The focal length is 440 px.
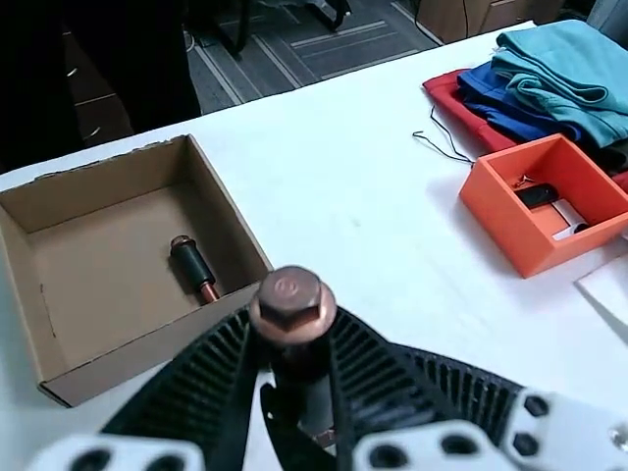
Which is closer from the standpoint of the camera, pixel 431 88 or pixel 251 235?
pixel 251 235

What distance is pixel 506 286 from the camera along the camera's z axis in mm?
371

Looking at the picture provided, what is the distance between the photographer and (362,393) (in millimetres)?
91

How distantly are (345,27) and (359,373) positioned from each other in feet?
5.920

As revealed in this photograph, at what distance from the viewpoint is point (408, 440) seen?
0.074 metres

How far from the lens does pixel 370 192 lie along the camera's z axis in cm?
41.8

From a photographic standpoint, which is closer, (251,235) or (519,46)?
(251,235)

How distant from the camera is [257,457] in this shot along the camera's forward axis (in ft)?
0.931

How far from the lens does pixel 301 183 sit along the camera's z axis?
0.418 metres

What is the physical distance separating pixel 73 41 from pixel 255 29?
796mm

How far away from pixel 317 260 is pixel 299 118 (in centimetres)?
17.4

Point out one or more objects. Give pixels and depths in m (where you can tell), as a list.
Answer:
- thin wire (455, 156)
- copper hex-head bolt (291, 302): 0.109 m
- orange tray (535, 230): 0.351 m
- cardboard box (118, 358): 0.274 m

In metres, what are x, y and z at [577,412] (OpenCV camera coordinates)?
(0.062, 0.042, 0.105)

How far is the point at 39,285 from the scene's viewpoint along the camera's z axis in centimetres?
33.4

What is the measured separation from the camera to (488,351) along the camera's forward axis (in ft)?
1.104

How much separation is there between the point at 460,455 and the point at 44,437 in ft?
0.982

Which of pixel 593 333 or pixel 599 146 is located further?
pixel 599 146

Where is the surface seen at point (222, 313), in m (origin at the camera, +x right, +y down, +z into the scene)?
(-0.063, 0.054, 0.301)
